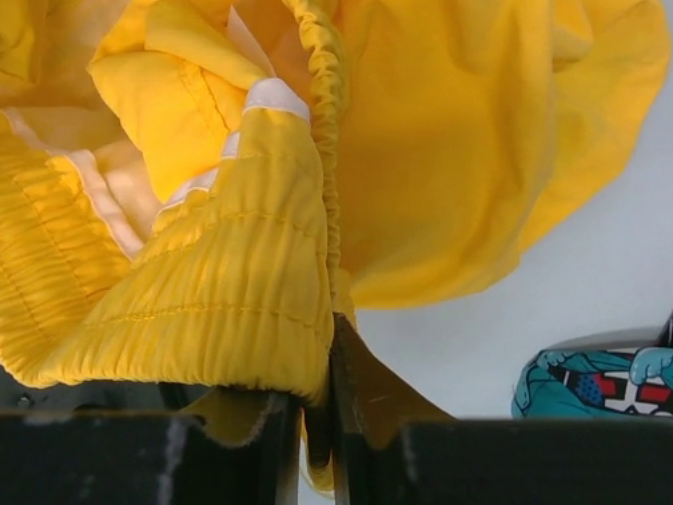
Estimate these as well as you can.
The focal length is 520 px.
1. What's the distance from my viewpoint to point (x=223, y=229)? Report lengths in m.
0.112 m
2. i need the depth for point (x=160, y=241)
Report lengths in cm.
12.8 cm
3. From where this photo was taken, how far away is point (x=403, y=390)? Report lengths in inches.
3.5 in
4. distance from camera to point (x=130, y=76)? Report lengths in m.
0.184 m
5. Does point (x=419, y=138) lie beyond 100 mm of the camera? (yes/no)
yes
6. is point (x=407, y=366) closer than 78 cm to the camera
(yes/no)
yes
